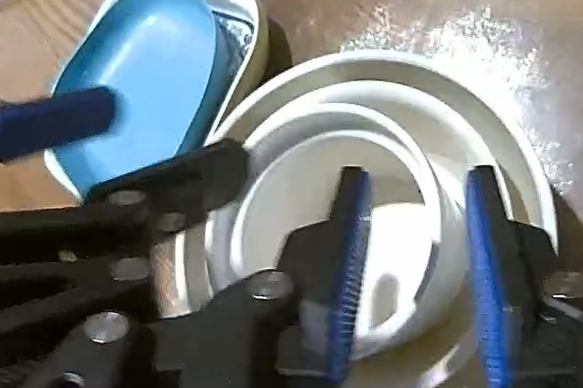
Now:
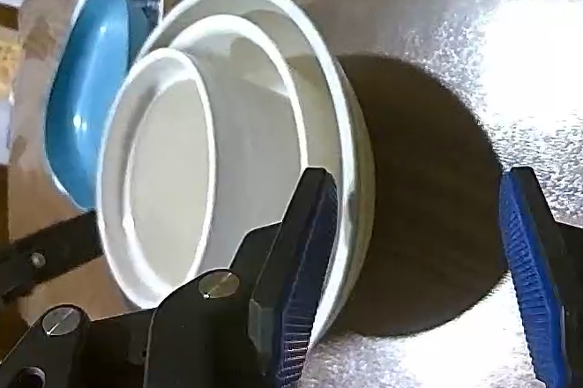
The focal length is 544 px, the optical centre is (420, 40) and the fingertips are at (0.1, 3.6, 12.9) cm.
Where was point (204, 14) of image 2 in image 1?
[371, 73]
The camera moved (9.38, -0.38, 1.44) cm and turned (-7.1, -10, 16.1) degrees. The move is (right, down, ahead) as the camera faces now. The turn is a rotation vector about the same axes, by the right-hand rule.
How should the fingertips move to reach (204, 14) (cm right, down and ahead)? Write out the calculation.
Same point in image 1: (371, 73)
Lens distortion: large, but it has little effect on this depth
With the camera's turn undone = (371, 73) rotated by (7.1, 10, -16.1) degrees = (467, 5)
Parallax in x = 467 - 204 = 263 px
Pixels from centre = 467 - 420 = 47 px
Depth = (focal length * move right - pixels from centre * move ahead) / parallax = (544 * 9.38 - 47 * 1.44) / 263 = (5102.72 - 67.68) / 263 = 5035.04 / 263 = 19.1 cm
Right of the camera ≈ -8.0 cm
Down from the camera ≈ -0.9 cm
Offset = (right, down, depth) - fingertips = (-8.0, -0.9, 19.1) - (0.1, 3.6, 12.9) = (-8.1, -4.5, 6.2) cm
Between the fingers? no
